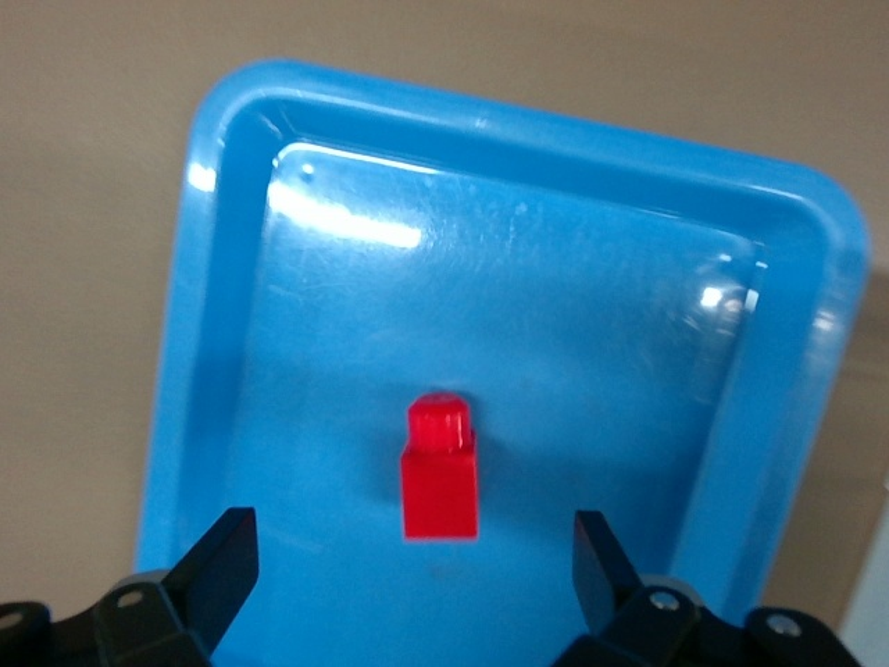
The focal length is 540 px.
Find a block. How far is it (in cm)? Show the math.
Pixel: (441, 470)
Edges: (439, 392), (439, 539)
Span in the image = 539 − 392 = 147 px
Real span ≈ 6.2 cm
Distance from the camera = focal length × real span / span in the image = 540 × 6.2 / 147 = 22.8 cm
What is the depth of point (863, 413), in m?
0.241
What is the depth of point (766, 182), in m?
0.200
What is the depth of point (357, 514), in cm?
26.0
